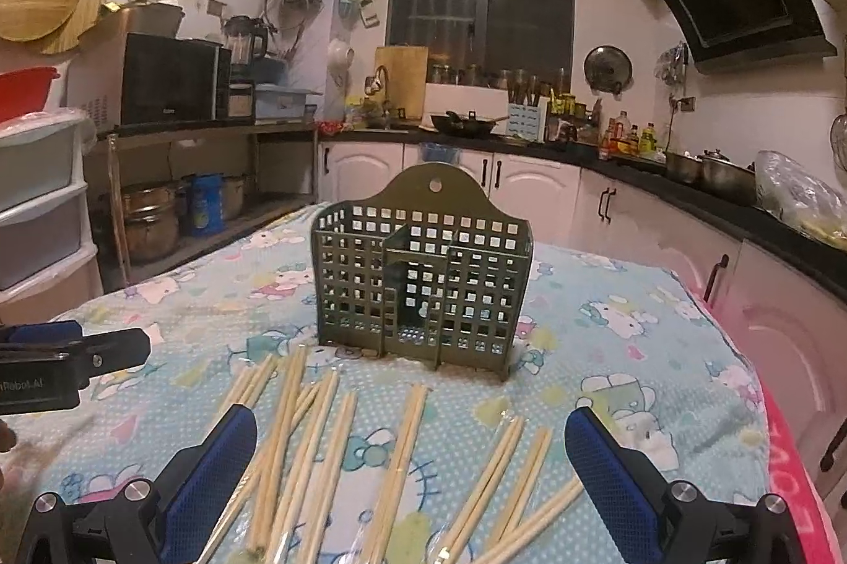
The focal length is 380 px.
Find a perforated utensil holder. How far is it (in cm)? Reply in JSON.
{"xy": [454, 274], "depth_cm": 29.2}
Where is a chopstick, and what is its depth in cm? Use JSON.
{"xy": [313, 533], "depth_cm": 17.0}
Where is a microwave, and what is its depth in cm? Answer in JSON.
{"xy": [134, 78], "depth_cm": 62.3}
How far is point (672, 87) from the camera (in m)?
1.42
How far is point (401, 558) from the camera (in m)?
0.16
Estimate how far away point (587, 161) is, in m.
1.43
